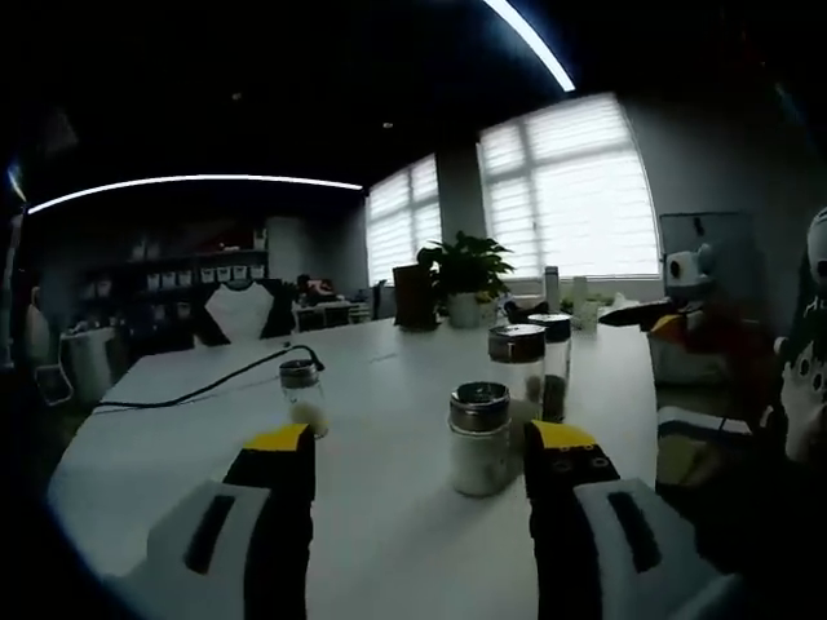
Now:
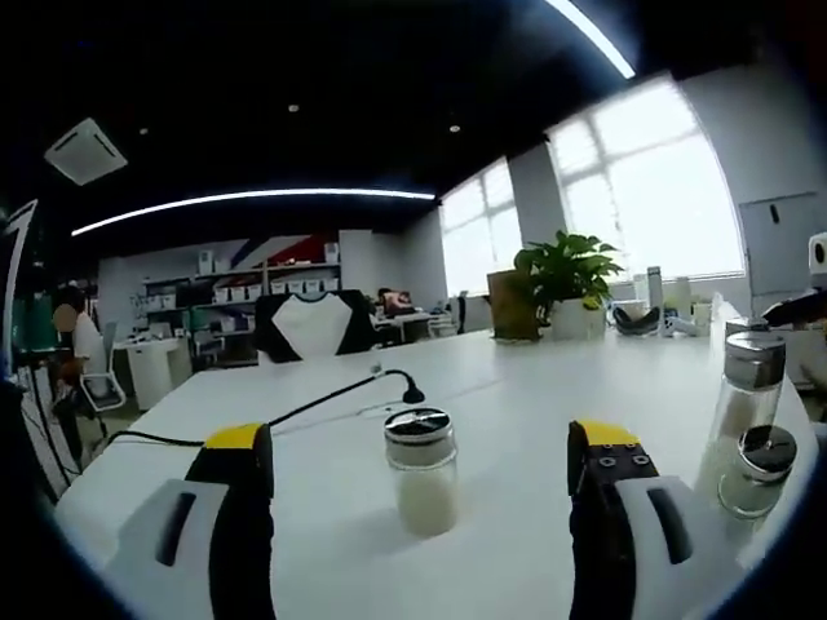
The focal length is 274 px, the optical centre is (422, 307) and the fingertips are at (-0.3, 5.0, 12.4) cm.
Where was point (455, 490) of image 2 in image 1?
[328, 412]
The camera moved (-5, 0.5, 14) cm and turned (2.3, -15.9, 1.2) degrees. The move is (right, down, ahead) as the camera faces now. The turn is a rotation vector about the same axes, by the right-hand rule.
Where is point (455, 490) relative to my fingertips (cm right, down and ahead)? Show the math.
Same point in image 1: (328, 412)
Lens distortion: too large to triangulate
Depth by eye: about 15.7 cm
Right of the camera: about 2.3 cm
Down from the camera: about 12.6 cm
Offset = (right, down, depth) - fingertips = (2.3, 12.6, 15.7) - (-0.3, 5.0, 12.4) = (2.6, 7.6, 3.3) cm
Is that point where the fingertips would close? no
